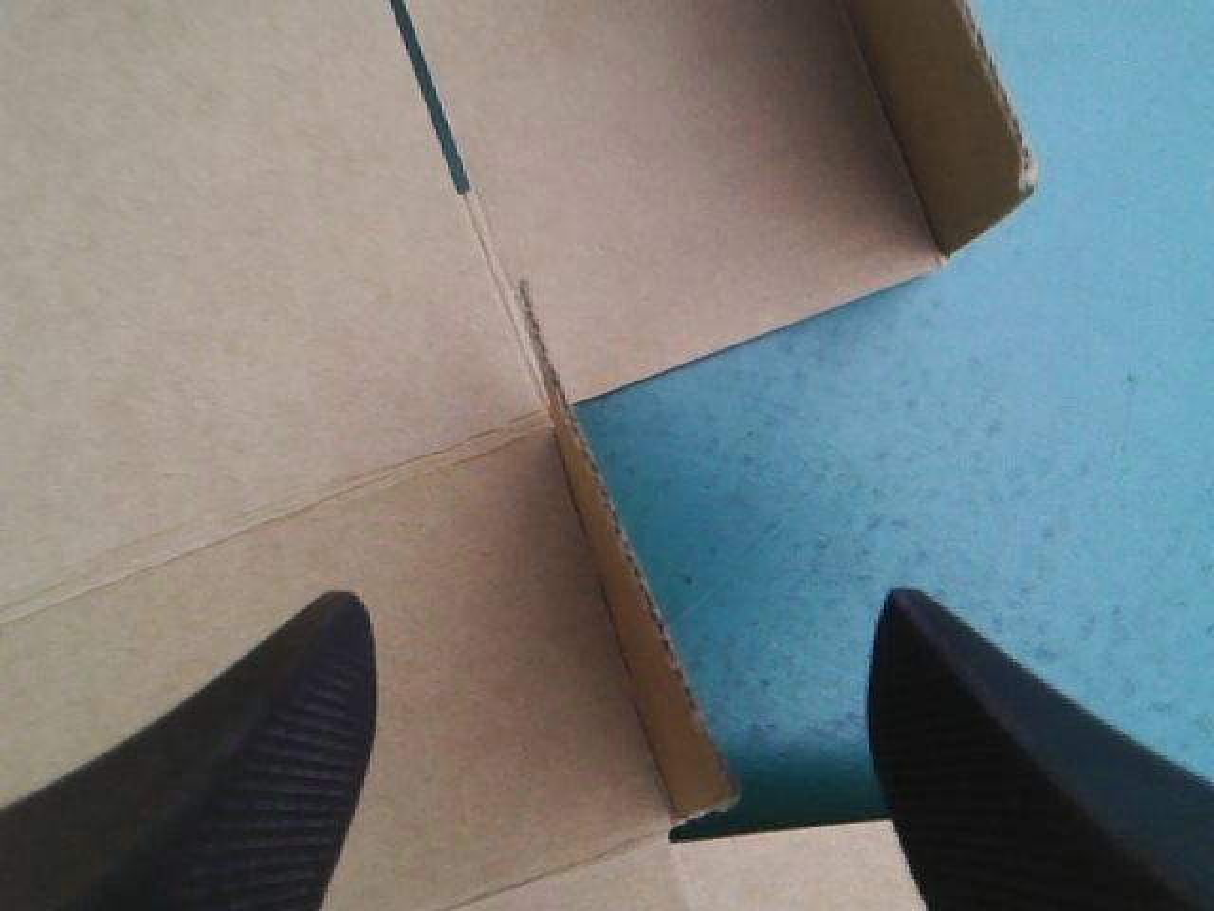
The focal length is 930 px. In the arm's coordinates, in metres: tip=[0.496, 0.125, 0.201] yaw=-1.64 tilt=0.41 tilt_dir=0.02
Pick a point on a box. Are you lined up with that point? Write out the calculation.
Box: at (293, 355)
Where the gripper would land: (625, 575)
Offset right in the image ≈ -0.086 m
Offset up in the image ≈ 0.051 m
Image right, in the arm's axes = (cos(yaw), sin(yaw)) = (cos(-1.64), sin(-1.64)) = (-0.069, -0.998)
Image up, in the arm's axes = (-sin(yaw), cos(yaw)) = (0.998, -0.069)
Move = offset right × image right + offset up × image up = -0.086 × (-0.069, -0.998) + 0.051 × (0.998, -0.069) = (0.057, 0.082) m
Goal = tip + move = (0.496, 0.125) + (0.057, 0.082) = (0.553, 0.207) m
Length of the move = √(0.057² + 0.082²) = 0.100 m
Lined up (within 0.02 m)? 0.100 ≥ 0.02, so no
